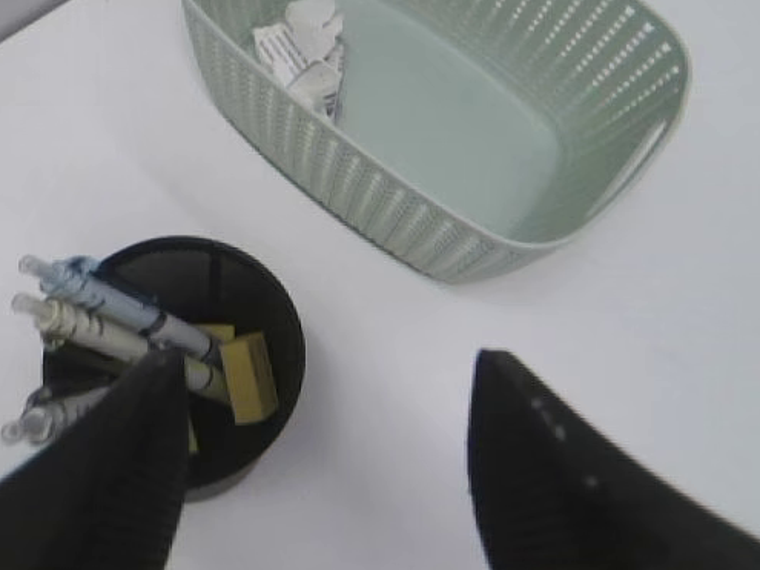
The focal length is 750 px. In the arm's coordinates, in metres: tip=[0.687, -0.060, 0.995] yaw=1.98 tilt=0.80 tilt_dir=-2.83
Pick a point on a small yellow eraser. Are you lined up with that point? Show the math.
Small yellow eraser: pixel (243, 355)
Spot straight below the gripper: (259, 489)
Offset right in the picture: about -0.010 m
Offset up in the picture: about 0.044 m
Picture right, in the arm's axes = (cos(yaw), sin(yaw)) = (cos(1.98), sin(1.98)) = (-0.398, 0.917)
Picture up, in the arm's axes = (-sin(yaw), cos(yaw)) = (-0.917, -0.398)
Move = offset right * picture right + offset up * picture up = -0.010 * (-0.398, 0.917) + 0.044 * (-0.917, -0.398) = (-0.036, -0.027) m
Target = tip + move = (0.687, -0.060) + (-0.036, -0.027) = (0.651, -0.087) m
Length of the move = sqrt((-0.036)^2 + (-0.027)^2) = 0.045 m
Lined up (within 0.02 m)? 0.045 >= 0.02, so no
